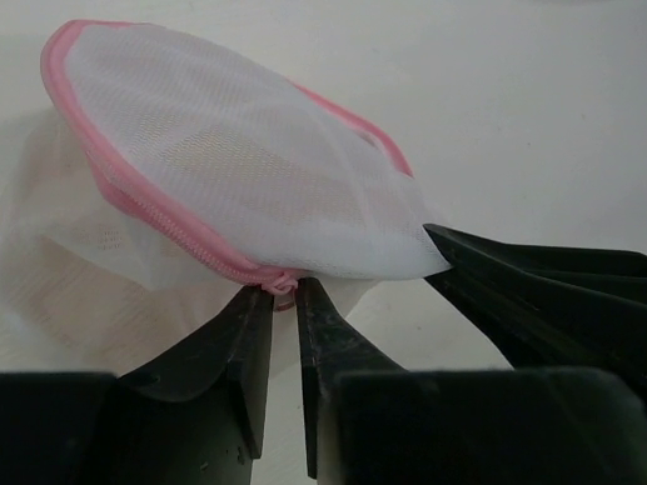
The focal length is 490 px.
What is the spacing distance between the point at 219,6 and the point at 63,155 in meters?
0.135

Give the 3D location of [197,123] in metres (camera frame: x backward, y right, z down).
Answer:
(-0.148, -0.039, -0.037)

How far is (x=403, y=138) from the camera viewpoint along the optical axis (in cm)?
37.2

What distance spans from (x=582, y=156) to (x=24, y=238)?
0.483 m

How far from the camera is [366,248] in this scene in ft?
0.496

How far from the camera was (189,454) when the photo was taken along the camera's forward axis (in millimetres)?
53

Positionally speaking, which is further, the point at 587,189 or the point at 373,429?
the point at 587,189

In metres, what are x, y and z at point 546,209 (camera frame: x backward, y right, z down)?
(-0.456, 0.205, -0.031)

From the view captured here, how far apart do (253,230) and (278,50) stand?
0.719ft

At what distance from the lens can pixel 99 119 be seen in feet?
0.445

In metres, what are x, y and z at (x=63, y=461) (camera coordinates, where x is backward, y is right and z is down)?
(-0.031, -0.017, 0.014)

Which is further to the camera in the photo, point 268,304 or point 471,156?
point 471,156

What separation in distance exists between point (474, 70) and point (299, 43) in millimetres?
168

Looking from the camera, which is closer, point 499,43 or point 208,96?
point 208,96

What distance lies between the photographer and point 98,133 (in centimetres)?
13.4

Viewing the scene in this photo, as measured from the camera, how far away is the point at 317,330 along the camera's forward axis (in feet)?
0.322

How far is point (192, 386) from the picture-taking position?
0.224 ft

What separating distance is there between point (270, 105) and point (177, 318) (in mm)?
155

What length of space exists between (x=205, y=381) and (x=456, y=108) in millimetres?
377

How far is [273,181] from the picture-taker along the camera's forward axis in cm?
14.9

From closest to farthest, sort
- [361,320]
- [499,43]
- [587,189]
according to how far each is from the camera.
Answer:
[361,320] < [499,43] < [587,189]

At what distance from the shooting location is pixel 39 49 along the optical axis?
0.247 m

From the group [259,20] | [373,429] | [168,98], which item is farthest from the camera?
[259,20]
